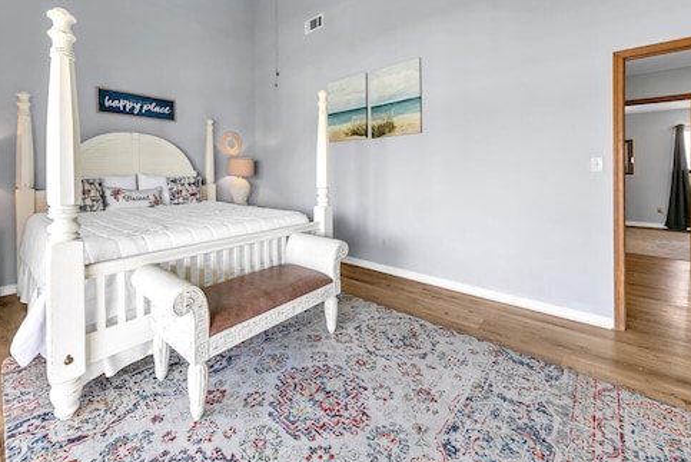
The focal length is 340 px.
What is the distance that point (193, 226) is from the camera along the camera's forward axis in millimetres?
2073

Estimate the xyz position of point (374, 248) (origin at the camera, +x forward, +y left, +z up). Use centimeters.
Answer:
(390, -29, -18)

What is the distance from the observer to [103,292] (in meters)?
1.54

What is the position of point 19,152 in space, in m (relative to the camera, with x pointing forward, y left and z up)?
(2.78, 2.94, 0.71)

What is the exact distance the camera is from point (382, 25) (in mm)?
3512

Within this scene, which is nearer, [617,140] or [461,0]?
[617,140]

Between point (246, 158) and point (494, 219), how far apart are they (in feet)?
11.2

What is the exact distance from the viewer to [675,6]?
7.27 feet

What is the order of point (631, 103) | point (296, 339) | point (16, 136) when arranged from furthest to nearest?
point (631, 103)
point (16, 136)
point (296, 339)

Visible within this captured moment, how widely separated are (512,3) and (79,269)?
136 inches

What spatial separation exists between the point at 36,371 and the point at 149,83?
127 inches

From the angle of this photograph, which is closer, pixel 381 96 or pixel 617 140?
pixel 617 140

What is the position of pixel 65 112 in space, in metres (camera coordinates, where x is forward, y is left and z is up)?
(1.32, 1.19, 0.50)

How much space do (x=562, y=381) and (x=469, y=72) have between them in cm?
242

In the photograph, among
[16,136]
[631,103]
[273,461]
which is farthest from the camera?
[631,103]

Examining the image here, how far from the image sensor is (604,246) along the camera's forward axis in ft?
8.48

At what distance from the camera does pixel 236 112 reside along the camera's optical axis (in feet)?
15.4

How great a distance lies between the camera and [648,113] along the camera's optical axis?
7.37m

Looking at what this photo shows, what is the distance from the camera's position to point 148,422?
148 centimetres

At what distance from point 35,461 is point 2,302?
229cm

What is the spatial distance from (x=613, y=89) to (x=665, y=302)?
183cm

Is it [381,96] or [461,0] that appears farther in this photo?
[381,96]

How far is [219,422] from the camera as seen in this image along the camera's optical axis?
1.51 meters
